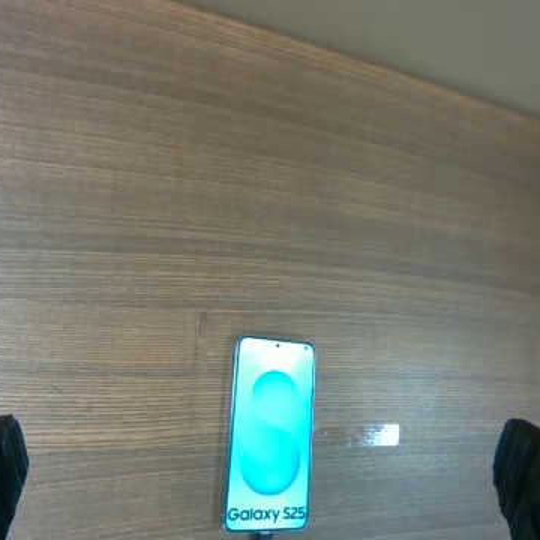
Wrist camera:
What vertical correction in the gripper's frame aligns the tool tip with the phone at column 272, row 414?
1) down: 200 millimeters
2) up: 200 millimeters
1)
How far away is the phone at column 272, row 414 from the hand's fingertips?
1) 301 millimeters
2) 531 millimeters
1)
